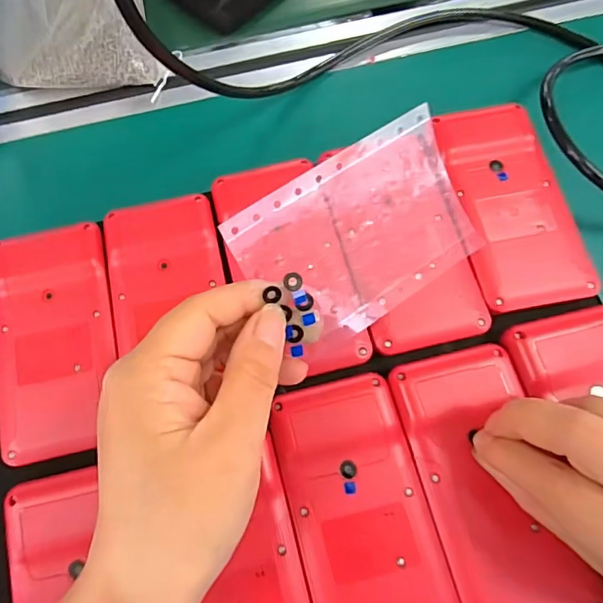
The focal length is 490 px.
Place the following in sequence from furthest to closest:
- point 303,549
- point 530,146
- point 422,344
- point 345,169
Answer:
1. point 530,146
2. point 422,344
3. point 303,549
4. point 345,169

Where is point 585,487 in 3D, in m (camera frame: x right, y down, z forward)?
(0.101, 0.066, 0.208)

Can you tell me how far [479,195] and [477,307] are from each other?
0.209 feet

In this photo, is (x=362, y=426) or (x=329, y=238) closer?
(x=329, y=238)

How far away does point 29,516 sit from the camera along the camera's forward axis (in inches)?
8.86

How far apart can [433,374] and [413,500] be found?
5.8 centimetres

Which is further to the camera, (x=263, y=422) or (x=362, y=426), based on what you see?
(x=362, y=426)

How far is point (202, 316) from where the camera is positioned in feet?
0.608

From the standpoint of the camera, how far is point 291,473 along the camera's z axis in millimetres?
248

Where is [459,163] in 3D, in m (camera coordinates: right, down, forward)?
(0.089, -0.081, 0.291)

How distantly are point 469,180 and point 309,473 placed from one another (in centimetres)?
18.0

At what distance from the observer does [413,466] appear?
0.254m

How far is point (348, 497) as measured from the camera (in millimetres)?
247

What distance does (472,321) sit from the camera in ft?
0.891

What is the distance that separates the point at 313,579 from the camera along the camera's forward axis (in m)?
0.241

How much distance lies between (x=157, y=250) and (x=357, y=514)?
6.37 inches

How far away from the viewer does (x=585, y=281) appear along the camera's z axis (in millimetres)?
284

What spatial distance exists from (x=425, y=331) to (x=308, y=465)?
89 millimetres

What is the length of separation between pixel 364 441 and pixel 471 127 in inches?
7.36

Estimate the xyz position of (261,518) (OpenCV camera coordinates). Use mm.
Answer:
(-21, 99, 244)

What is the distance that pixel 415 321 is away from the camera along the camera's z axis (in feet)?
0.887

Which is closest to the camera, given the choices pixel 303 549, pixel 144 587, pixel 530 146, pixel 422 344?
pixel 144 587

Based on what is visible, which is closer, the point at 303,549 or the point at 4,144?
the point at 303,549
